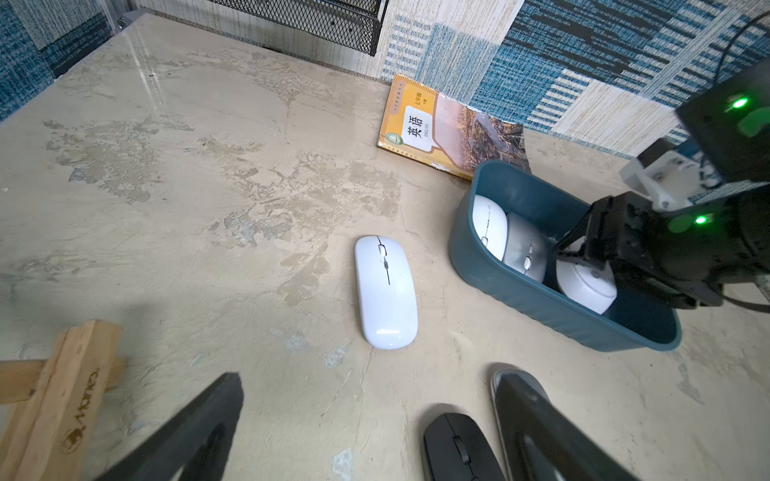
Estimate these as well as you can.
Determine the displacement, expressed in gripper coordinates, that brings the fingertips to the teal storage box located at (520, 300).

right: 159 mm; down: 102 mm; forward: 164 mm

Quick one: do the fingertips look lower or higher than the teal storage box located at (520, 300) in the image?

lower

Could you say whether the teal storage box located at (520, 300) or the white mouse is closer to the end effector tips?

teal storage box

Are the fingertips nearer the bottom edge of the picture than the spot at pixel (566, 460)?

no

